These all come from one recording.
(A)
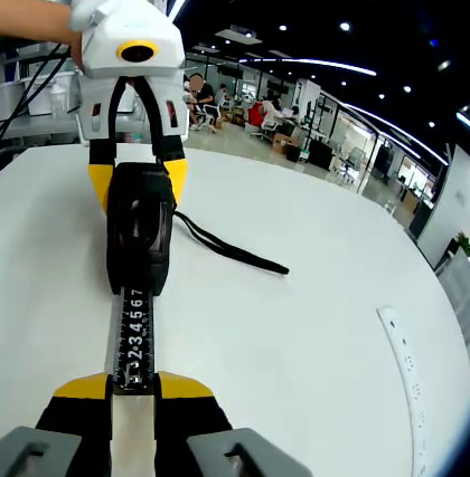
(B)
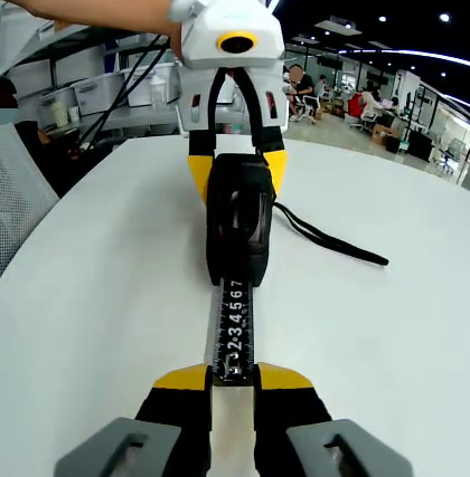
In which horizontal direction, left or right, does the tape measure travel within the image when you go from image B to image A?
Left.

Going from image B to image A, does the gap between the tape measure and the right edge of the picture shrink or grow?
Grow.

